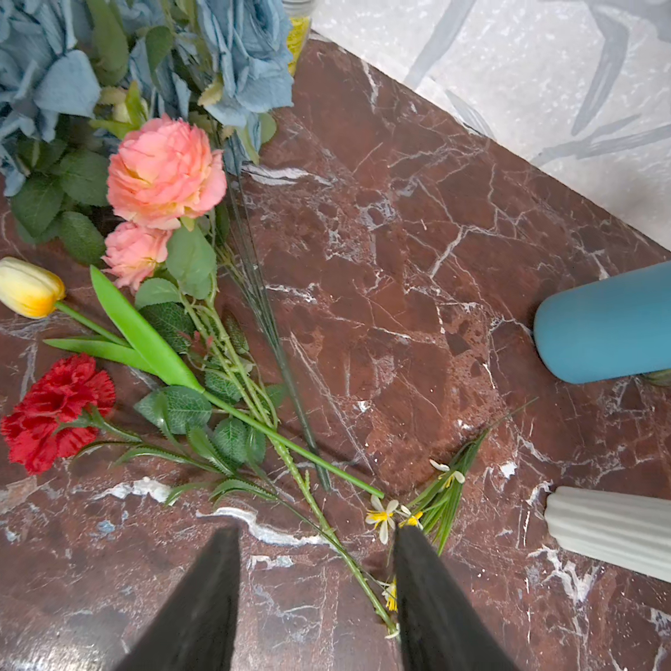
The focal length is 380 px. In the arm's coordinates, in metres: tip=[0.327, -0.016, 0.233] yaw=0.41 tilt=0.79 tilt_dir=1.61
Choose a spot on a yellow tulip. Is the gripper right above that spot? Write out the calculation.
Yellow tulip: at (24, 287)
Spot straight below the gripper: (224, 476)
Gap right in the picture ~ -0.142 m
Gap up in the picture ~ 0.120 m
Picture right, in the arm's axes = (cos(yaw), sin(yaw)) = (cos(0.41), sin(0.41)) = (0.917, 0.399)
Picture up, in the arm's axes = (-sin(yaw), cos(yaw)) = (-0.399, 0.917)
Move = gap right * picture right + gap up * picture up = -0.142 * (0.917, 0.399) + 0.120 * (-0.399, 0.917) = (-0.178, 0.053) m
Target = tip + move = (0.327, -0.016) + (-0.178, 0.053) = (0.149, 0.037) m
Distance to move = sqrt((-0.178)**2 + 0.053**2) = 0.186 m
Lined up (within 0.02 m)? 0.186 >= 0.02, so no
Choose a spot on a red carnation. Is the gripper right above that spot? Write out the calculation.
Red carnation: at (56, 413)
Spot straight below the gripper: (224, 476)
Gap right in the picture ~ -0.106 m
Gap up in the picture ~ 0.040 m
Picture right, in the arm's axes = (cos(yaw), sin(yaw)) = (cos(0.41), sin(0.41)) = (0.917, 0.399)
Picture up, in the arm's axes = (-sin(yaw), cos(yaw)) = (-0.399, 0.917)
Move = gap right * picture right + gap up * picture up = -0.106 * (0.917, 0.399) + 0.040 * (-0.399, 0.917) = (-0.113, -0.006) m
Target = tip + move = (0.327, -0.016) + (-0.113, -0.006) = (0.214, -0.022) m
Distance to move = sqrt((-0.113)**2 + (-0.006)**2) = 0.113 m
Lined up (within 0.02 m)? 0.113 >= 0.02, so no
